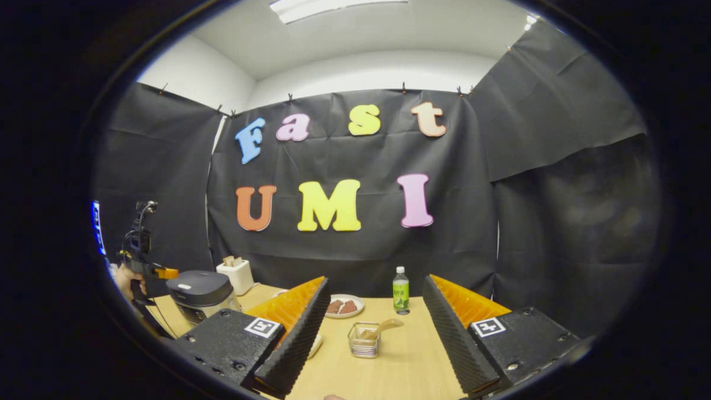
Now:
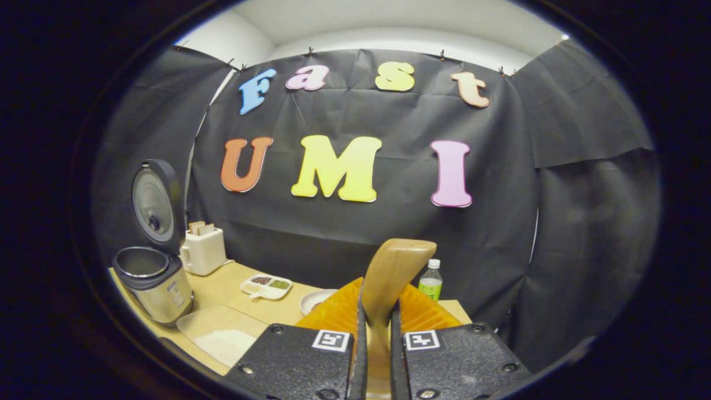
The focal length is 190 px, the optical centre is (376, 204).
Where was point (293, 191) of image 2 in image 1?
[299, 227]
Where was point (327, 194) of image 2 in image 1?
[324, 227]
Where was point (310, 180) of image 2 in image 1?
[310, 218]
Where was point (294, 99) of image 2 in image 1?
[286, 150]
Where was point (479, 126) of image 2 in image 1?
[438, 154]
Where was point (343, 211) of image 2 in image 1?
[338, 239]
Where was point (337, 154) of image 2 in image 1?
[328, 196]
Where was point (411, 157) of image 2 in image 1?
[384, 192]
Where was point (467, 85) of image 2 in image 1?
[426, 116]
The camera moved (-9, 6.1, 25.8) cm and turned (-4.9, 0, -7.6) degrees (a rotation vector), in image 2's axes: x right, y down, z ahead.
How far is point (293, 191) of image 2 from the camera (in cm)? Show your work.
Match in image 1: (299, 227)
Lens distortion: small
Without the rotation = (299, 227) rotated by (4.9, 0, 7.6) degrees = (298, 200)
Disparity in y = 200 - 191 = 9 px, too small to triangulate
Estimated depth ≈ 74.9 cm
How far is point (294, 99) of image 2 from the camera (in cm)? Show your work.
Match in image 1: (286, 150)
Lens distortion: too large to triangulate
Estimated depth ≈ 76.4 cm
